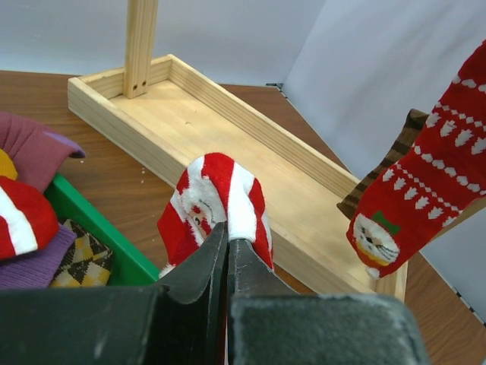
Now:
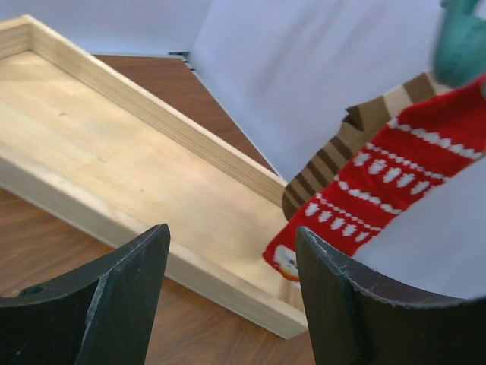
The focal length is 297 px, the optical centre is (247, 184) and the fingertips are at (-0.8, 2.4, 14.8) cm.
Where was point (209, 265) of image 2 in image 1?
[300, 243]
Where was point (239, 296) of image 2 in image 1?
[320, 271]
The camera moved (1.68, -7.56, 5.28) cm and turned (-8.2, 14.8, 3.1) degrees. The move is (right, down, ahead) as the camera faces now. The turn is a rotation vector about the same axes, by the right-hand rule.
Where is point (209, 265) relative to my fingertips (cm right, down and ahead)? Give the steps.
Same point in image 1: (300, 243)
Lens distortion: small
With the camera's turn undone = (300, 243) rotated by (8.2, -14.8, -3.1) degrees = (224, 198)
Disparity in y = 198 - 265 = -67 px
Pixels from centre = 198 - 184 = 14 px
Depth = (focal length * move down - pixels from centre * move ahead) / disparity = (297 * (-7.56) - 14 * 5.28) / (-67) = (-2245.32 - 73.92) / (-67) = -2319.24 / (-67) = 34.6 cm
Right of the camera = (x - centre x) * depth / focal length = (209 - 247) * 34.6 / 297 = -4.4 cm
Down from the camera = (y - centre y) * depth / focal length = (265 - 184) * 34.6 / 297 = 9.4 cm
From the fingertips = (right, down, depth) - fingertips = (-4.4, 9.4, 34.6) - (-0.8, 2.4, 14.8) = (-3.6, 7.0, 19.8) cm
Would closing now pinch that exact spot? no
